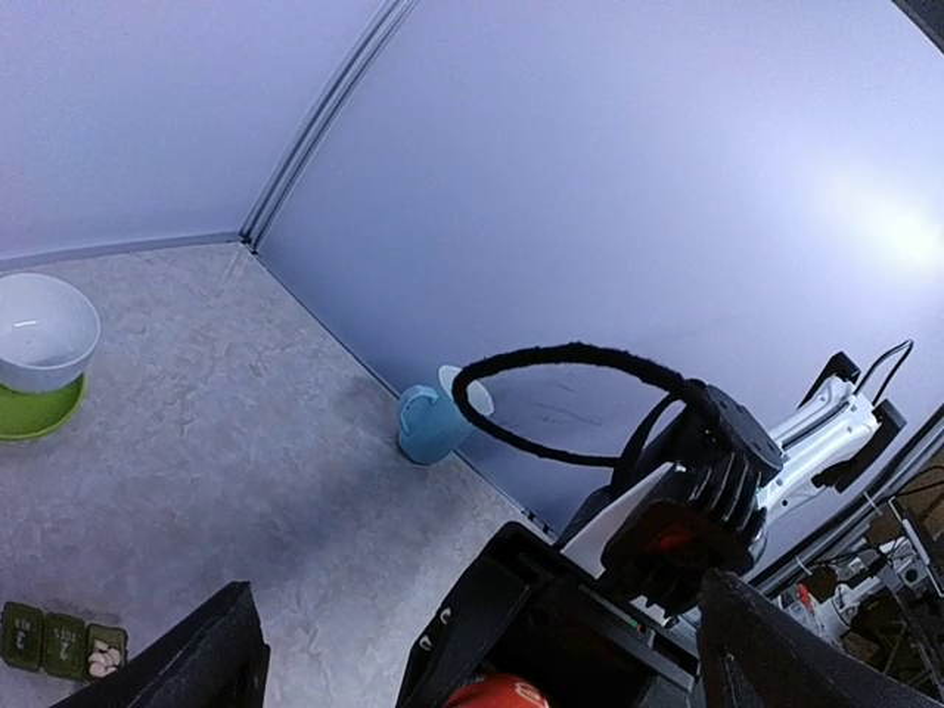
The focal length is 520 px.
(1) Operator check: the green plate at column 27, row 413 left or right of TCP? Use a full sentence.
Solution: In the photo, the green plate at column 27, row 413 is found to the left of the gripper.
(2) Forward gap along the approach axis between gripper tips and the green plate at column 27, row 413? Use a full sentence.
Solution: Only counting the approach direction, the green plate at column 27, row 413 is forward of the fingertip plane by 20.6 centimeters.
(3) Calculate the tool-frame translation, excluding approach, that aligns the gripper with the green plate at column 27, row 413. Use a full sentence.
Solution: The alignment correction needed for the green plate at column 27, row 413 in the gripper frame is 37.2 centimeters to the left and 9.8 centimeters down.
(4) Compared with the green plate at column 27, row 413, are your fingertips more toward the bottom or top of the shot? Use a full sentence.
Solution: The fingertips are closer to the bottom edge than the green plate at column 27, row 413.
